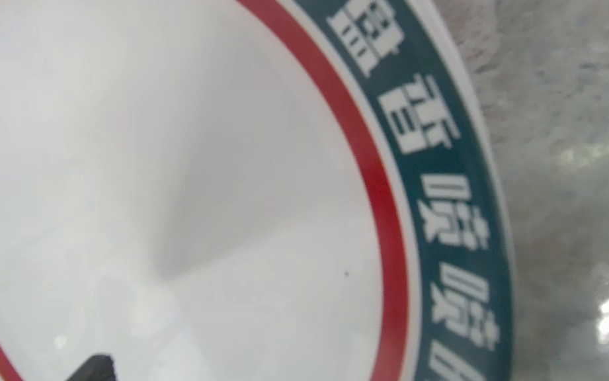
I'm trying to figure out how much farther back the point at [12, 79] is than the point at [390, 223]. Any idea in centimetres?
2.2
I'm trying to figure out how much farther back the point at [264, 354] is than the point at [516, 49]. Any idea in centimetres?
3.0
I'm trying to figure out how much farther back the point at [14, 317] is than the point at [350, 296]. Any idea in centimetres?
3.7
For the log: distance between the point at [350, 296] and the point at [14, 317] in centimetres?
10.4
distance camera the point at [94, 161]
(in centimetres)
11.2
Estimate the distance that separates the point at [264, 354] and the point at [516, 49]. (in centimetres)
8.4
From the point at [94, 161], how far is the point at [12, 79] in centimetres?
3.0
